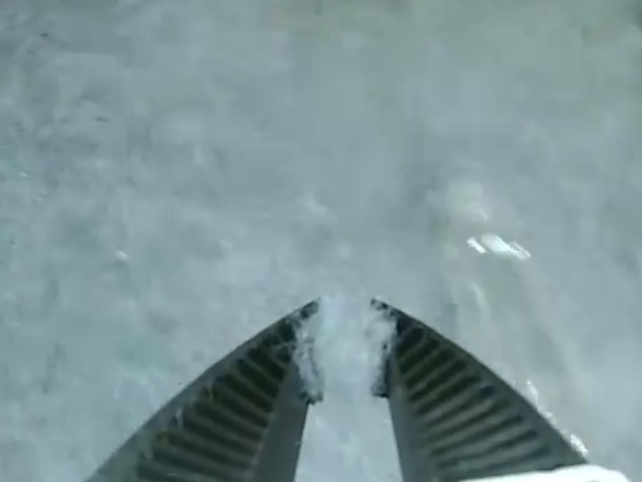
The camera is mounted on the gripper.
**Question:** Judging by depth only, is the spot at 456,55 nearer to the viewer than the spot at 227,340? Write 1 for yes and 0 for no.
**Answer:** 1

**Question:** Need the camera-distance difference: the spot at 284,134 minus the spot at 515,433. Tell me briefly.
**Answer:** By about 17.1 cm.

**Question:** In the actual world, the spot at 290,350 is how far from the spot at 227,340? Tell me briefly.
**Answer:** About 17.0 cm, straight-line.

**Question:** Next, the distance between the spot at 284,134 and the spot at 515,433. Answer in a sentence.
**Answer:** It comes to 19.1 cm.

